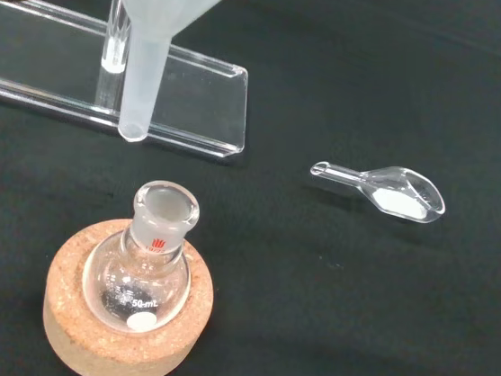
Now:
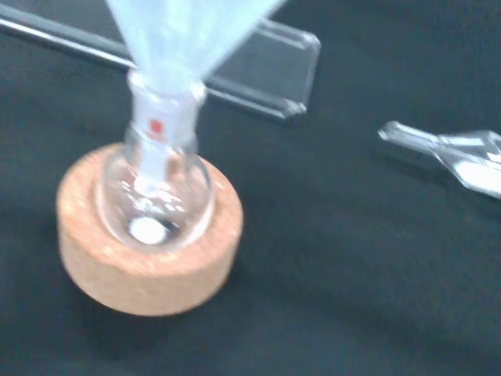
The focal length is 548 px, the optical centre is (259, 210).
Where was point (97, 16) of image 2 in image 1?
[27, 57]
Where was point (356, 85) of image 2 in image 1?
[282, 112]
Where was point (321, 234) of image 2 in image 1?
[271, 276]
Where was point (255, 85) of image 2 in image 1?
[194, 125]
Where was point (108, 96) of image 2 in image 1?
[55, 152]
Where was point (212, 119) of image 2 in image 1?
[159, 166]
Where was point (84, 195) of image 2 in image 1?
[71, 287]
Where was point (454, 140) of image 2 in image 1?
[374, 175]
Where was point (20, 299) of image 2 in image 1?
out of view
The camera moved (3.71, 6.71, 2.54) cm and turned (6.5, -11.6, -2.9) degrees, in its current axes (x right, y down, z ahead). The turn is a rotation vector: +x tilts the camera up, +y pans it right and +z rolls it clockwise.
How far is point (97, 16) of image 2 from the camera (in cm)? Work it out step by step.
Match in image 1: (27, 57)
Lens distortion: small
With the camera's turn undone = (27, 57) rotated by (-6.5, 11.6, 2.9) degrees = (159, 121)
Shift in y = 121 - 16 = 105 px
Pixels from centre = 121 - 210 = -89 px
Depth = (focal length * move down - pixels from centre * move ahead) / shift = (548 * 6.71 - (-89) * 2.54) / 105 = (3677.08 - (-226.06)) / 105 = 3903.14 / 105 = 37.2 cm
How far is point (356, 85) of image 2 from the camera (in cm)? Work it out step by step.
Match in image 1: (282, 112)
Lens distortion: small
With the camera's turn undone = (282, 112) rotated by (-6.5, 11.6, 2.9) degrees = (398, 177)
Shift in y = 177 - 85 = 92 px
Pixels from centre = 177 - 210 = -33 px
Depth = (focal length * move down - pixels from centre * move ahead) / shift = (548 * 6.71 - (-33) * 2.54) / 92 = (3677.08 - (-83.82)) / 92 = 3760.9 / 92 = 40.9 cm
